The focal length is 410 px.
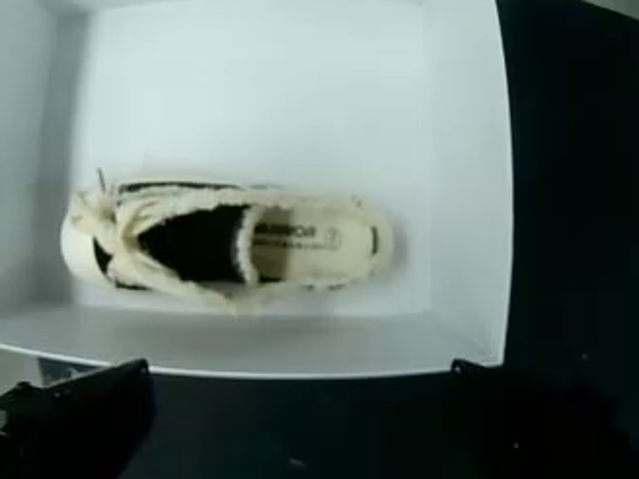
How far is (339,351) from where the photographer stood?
25.0 cm

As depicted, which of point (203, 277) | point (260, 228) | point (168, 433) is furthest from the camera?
point (168, 433)

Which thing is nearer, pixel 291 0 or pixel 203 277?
pixel 203 277

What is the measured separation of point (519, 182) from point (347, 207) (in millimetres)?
176

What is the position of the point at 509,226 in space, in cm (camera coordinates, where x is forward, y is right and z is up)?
(20.9, 10.4, 0.6)

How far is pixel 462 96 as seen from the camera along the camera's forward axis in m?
0.266

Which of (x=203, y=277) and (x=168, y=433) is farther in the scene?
(x=168, y=433)

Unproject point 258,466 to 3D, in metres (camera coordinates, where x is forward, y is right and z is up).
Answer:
(0.350, -0.056, -0.219)

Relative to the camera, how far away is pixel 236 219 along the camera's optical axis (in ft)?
0.908

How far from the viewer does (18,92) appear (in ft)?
0.904

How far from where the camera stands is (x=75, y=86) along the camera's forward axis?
0.323 m

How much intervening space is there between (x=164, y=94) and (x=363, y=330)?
26.1cm

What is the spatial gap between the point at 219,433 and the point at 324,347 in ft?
0.560

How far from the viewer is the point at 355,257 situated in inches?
12.23

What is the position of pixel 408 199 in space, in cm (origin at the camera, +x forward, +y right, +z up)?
(34.9, 7.7, 3.4)

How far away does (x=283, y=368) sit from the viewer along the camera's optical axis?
0.216m

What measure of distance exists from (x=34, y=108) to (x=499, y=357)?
42.4 cm

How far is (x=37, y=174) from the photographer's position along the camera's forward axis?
1.059ft

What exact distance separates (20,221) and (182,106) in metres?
0.184

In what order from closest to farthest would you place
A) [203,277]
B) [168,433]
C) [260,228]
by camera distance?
1. [203,277]
2. [260,228]
3. [168,433]

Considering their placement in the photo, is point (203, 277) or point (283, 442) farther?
point (283, 442)

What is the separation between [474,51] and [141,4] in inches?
12.04

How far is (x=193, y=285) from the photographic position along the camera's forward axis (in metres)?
0.246
